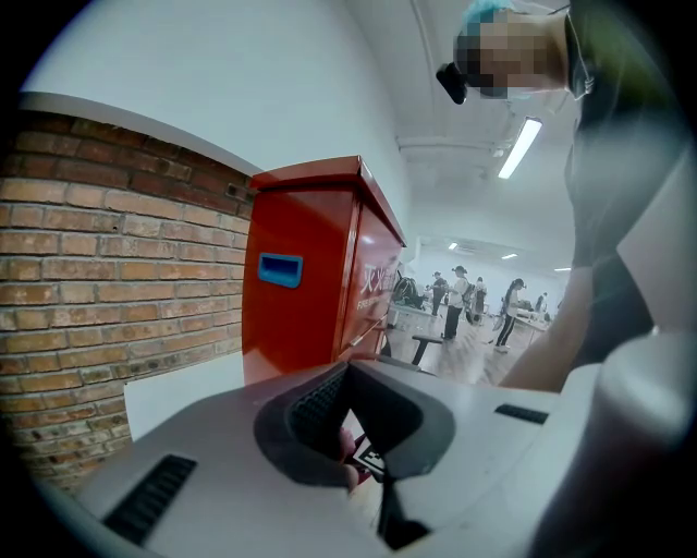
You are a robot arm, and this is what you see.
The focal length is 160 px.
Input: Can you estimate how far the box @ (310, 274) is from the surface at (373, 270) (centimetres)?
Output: 10.7
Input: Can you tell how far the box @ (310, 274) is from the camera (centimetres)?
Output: 18.1
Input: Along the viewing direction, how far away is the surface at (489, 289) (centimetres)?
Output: 291.8
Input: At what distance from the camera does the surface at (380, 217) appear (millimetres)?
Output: 247
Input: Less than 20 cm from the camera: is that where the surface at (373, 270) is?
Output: no
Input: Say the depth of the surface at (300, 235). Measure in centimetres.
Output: 18.7
